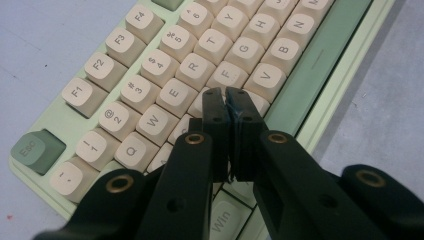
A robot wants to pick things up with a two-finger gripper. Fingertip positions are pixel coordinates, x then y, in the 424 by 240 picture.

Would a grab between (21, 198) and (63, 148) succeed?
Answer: No

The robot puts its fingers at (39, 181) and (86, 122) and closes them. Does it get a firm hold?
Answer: No

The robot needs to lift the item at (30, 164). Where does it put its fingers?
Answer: [[16, 180], [65, 122]]

